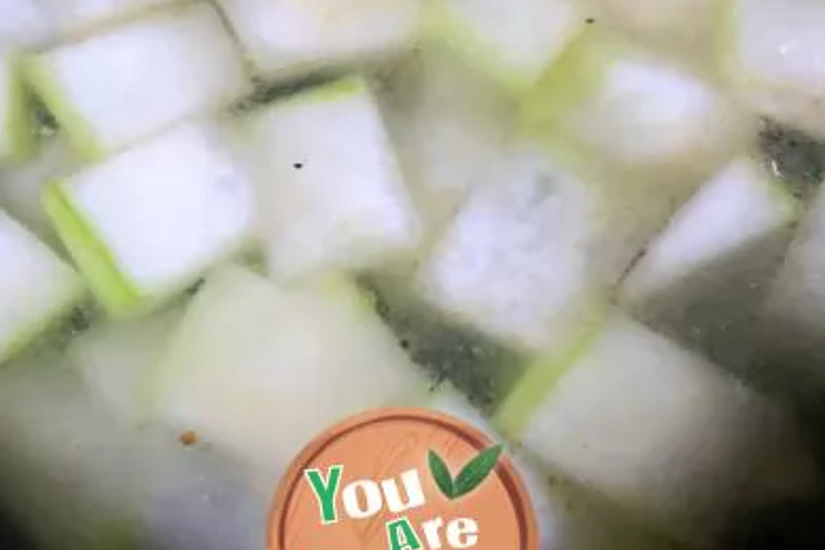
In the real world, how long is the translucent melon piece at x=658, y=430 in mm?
51 mm.
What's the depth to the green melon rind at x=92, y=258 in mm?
Maybe 380 mm.
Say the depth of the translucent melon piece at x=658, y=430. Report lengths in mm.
I'd say 369 mm.
